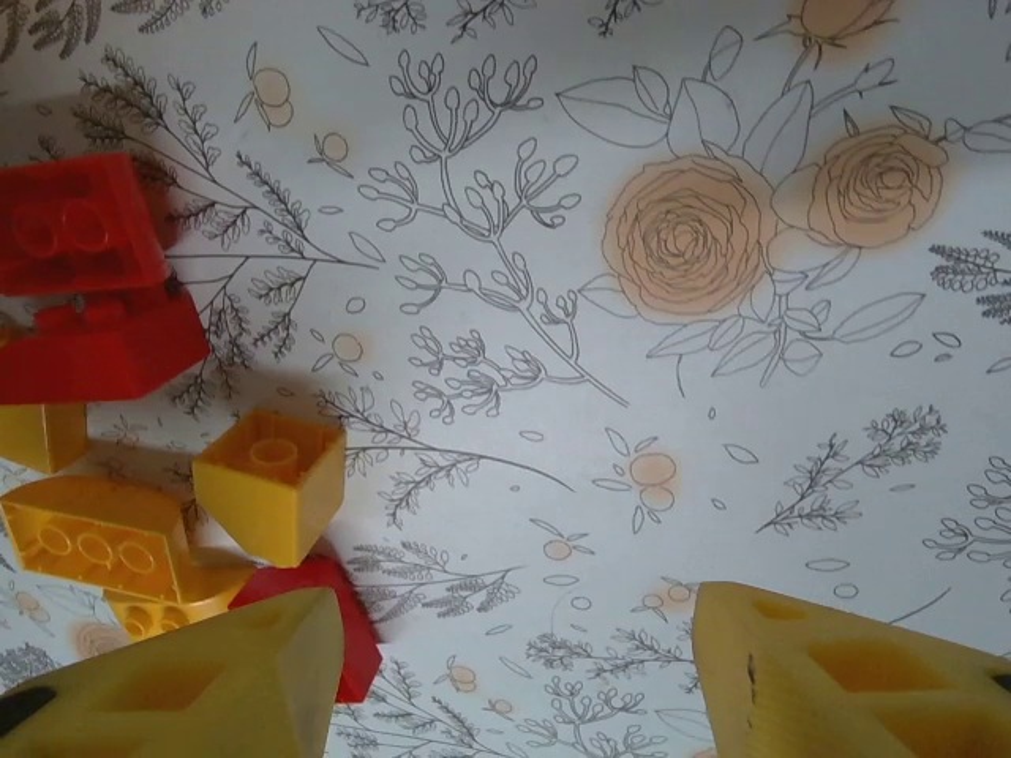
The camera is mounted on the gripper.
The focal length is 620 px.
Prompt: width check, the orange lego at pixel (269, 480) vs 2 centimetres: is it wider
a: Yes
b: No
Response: a

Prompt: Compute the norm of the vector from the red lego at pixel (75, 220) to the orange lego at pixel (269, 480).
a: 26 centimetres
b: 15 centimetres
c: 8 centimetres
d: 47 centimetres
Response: c

